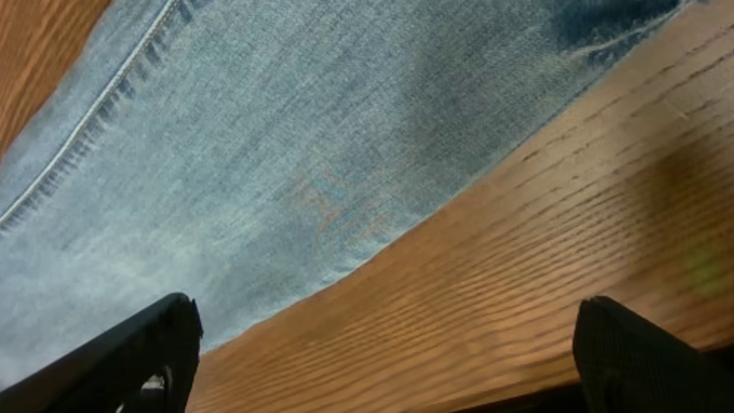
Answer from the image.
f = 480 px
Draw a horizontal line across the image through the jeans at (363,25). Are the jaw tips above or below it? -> Below
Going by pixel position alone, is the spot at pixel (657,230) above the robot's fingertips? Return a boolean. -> True
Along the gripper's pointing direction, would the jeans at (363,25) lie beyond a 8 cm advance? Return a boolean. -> True
